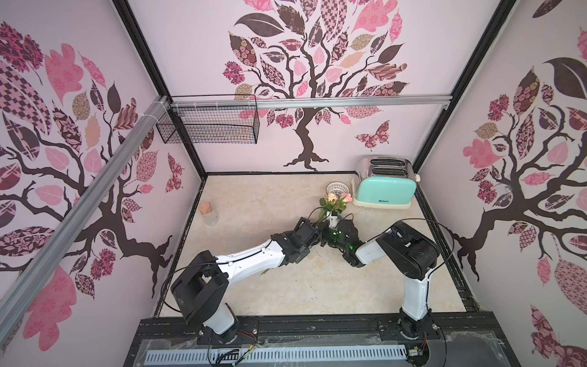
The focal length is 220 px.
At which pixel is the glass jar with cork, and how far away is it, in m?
(210, 217), 0.991 m
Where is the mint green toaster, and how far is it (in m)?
(383, 187), 0.998 m
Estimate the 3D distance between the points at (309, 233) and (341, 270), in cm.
33.3
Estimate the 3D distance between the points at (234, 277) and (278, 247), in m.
0.146
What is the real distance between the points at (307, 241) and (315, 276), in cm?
27.6
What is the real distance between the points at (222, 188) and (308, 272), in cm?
63.0
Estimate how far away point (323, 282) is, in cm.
86.2
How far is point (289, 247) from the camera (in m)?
0.601
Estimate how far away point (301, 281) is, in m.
0.865
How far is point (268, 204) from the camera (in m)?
1.099
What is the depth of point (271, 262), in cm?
56.2
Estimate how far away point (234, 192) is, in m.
1.151
